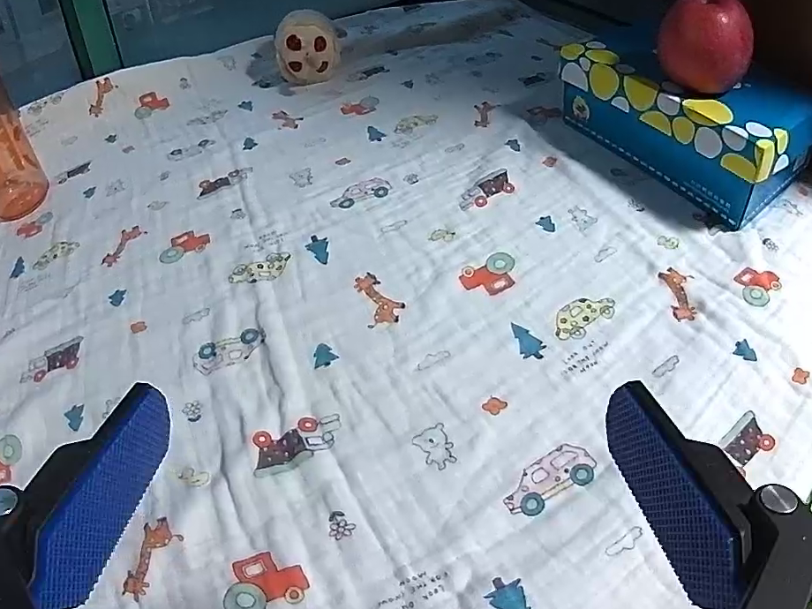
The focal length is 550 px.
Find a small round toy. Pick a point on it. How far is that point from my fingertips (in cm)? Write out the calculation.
Where the fingertips would meet: pixel (383, 377), depth ≈ 13.1 cm
Small round toy: pixel (308, 42), depth ≈ 59.4 cm
Forward = object depth - fingertip depth = 59.4 - 13.1 = 46.3 cm
Right of the fingertips ≈ -8.7 cm
Down from the fingertips ≈ -25.6 cm
Straight-line distance = sqrt(forward^2 + right^2 + down^2) = sqrt(46.3^2 + (-8.7)^2 + (-25.6)^2) = 53.6 cm
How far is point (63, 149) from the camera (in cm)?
57.4
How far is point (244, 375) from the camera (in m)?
0.33
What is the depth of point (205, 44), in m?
0.68
